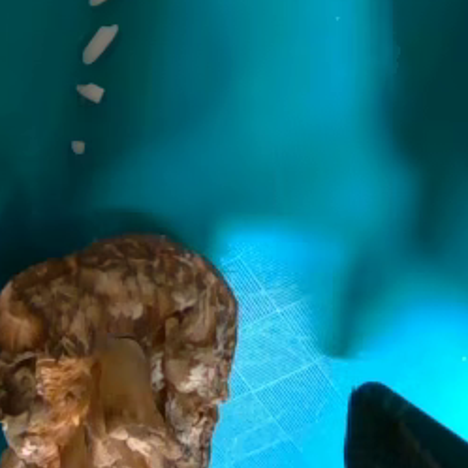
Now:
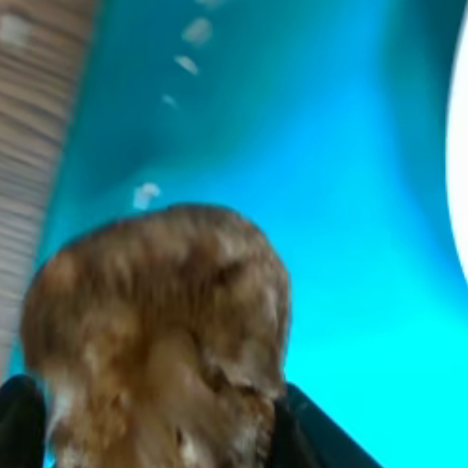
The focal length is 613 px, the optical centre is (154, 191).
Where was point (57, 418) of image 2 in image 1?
moved
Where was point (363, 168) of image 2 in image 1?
[363, 199]
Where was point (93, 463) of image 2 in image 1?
moved
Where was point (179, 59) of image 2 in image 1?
[78, 84]
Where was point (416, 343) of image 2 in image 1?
[467, 418]
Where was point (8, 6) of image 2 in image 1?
out of view
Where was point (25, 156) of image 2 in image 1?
out of view
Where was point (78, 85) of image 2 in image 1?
out of view
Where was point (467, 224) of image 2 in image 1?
out of view
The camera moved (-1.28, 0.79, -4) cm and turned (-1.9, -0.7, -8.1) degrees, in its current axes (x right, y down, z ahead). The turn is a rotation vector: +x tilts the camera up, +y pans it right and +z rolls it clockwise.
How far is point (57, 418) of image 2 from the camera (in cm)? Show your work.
Match in image 1: it moved, so can't triangulate
Depth ≈ 8.1 cm
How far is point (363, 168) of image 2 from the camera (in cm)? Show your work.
Match in image 1: (363, 199)
Lens distortion: small
Corrected for the turn = (363, 199) rotated by (1.9, 0.7, 8.1) degrees = (369, 209)
Disparity in y = 209 − 168 = 41 px
Pixels from centre = 209 − 191 = 18 px
Depth = (focal length × move down − pixels from centre × move ahead) ÷ disparity = (613 × 0.79 − 18 × (-4)) ÷ 41 = (484.27 − (-72)) ÷ 41 = 556.27 ÷ 41 = 13.6 cm
